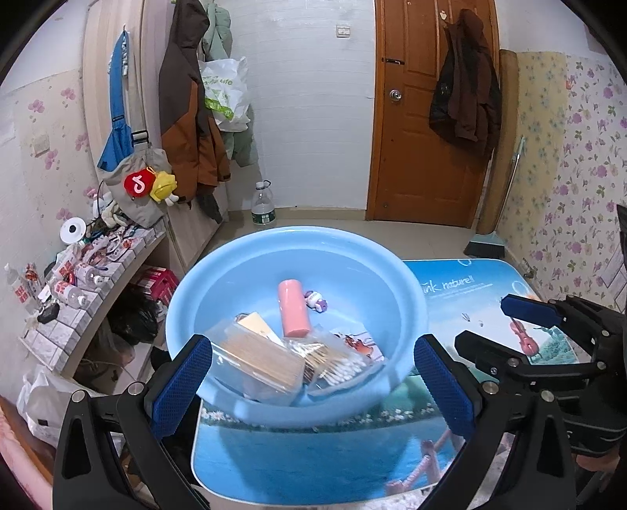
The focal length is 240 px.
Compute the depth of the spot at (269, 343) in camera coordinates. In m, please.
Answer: It's roughly 0.23m from the lens.
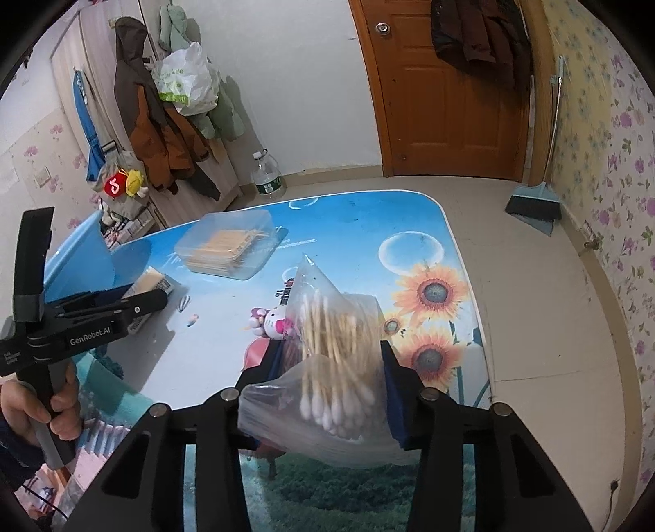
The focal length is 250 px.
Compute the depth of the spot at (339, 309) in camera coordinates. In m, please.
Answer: It's roughly 0.12m from the lens.
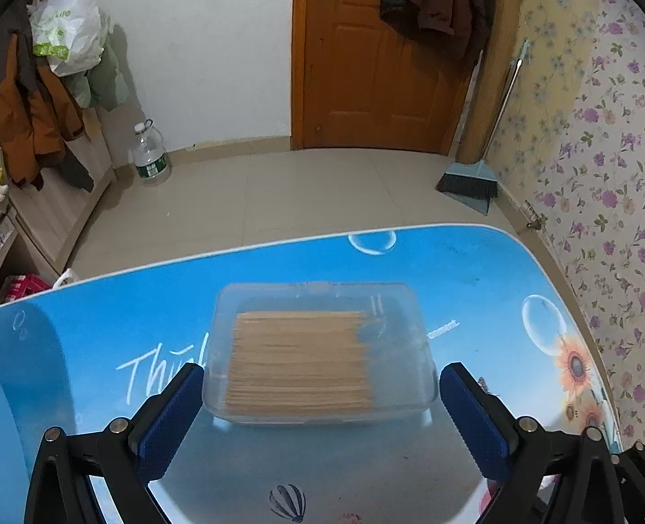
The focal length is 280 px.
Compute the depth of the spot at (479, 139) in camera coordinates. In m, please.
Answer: It's roughly 1.15m from the lens.
